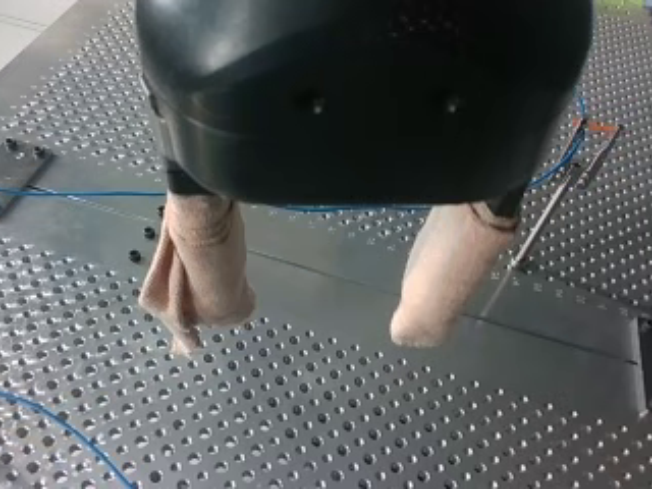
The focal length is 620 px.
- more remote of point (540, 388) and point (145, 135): point (145, 135)
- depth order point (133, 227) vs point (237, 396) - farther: point (133, 227)
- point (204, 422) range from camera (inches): 18
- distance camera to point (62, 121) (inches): 25
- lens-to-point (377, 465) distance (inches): 18
